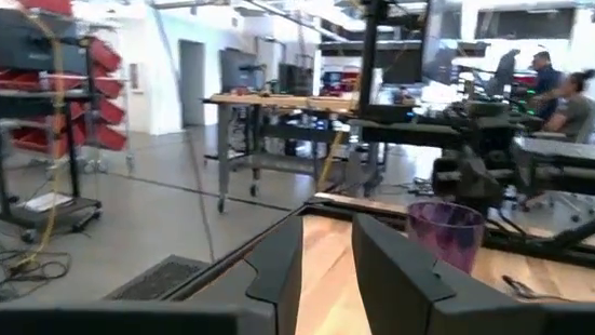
The forward offset of the cup seen at <447, 233> from the gripper's fingertips along the approach axis is 25 cm.
The lateral correction needed for the cup seen at <447, 233> is to the right.
